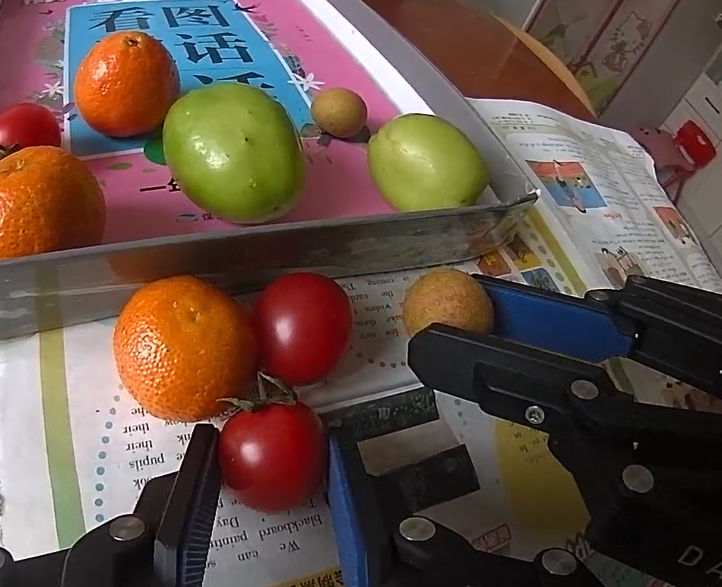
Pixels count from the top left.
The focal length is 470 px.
What's the range from the camera to the surface at (164, 115)?
Answer:
0.161m.
Depth reading at the stemmed red cherry tomato located at (273, 457)?
Answer:
0.103m.
Distance of the shallow grey cardboard box located at (204, 271) from the lens?
Answer:
0.127m.
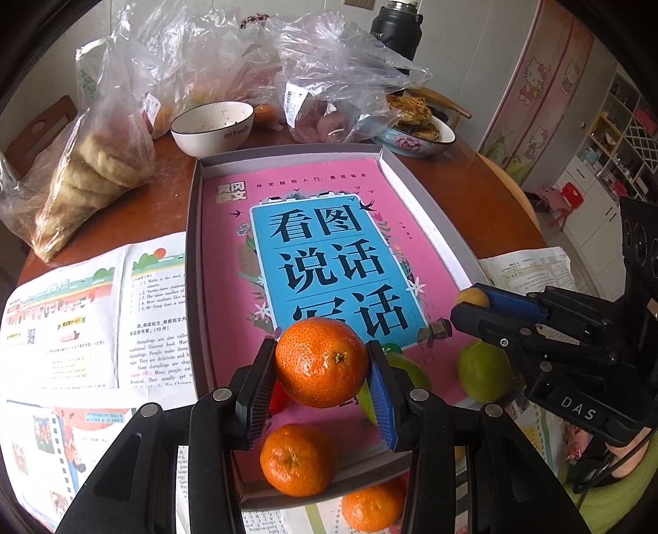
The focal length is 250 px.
What's the range from the camera to the surface at (409, 394)?
Answer:
0.079m.
Depth reading at the orange tangerine located at (320, 362)?
Answer:
0.091m.
Distance of the surface at (443, 217) from the lens?
Answer:
0.224m.
